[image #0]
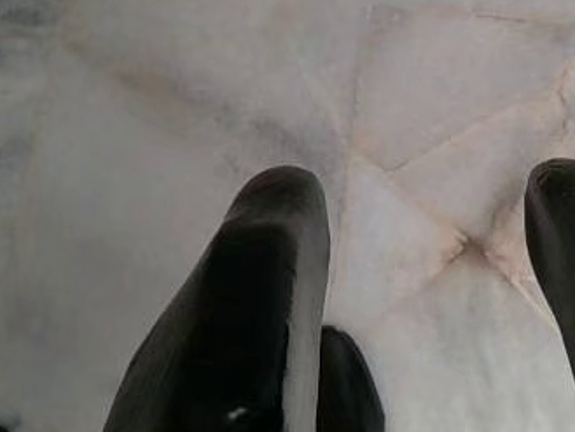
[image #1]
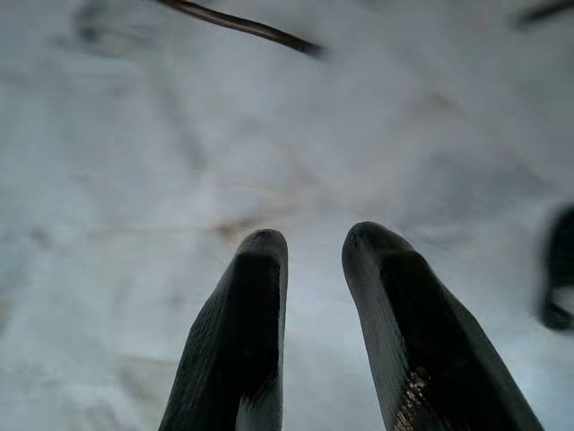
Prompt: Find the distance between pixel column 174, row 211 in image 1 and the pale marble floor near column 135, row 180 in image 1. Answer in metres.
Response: 0.128 m

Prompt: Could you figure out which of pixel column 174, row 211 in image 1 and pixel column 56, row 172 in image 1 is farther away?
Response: Pixel column 56, row 172 in image 1

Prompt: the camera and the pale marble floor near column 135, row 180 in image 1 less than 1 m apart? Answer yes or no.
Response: Yes

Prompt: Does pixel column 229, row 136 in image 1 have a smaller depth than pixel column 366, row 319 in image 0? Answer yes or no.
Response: No

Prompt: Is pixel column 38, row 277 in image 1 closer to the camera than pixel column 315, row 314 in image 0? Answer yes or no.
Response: No

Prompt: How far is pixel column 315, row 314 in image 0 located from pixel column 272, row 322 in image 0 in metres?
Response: 0.019 m

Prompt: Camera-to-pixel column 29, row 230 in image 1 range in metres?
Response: 1.032 m

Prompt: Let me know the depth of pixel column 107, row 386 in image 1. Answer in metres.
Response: 0.928 m

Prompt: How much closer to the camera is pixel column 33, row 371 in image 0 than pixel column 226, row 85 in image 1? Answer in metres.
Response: 0.142 m

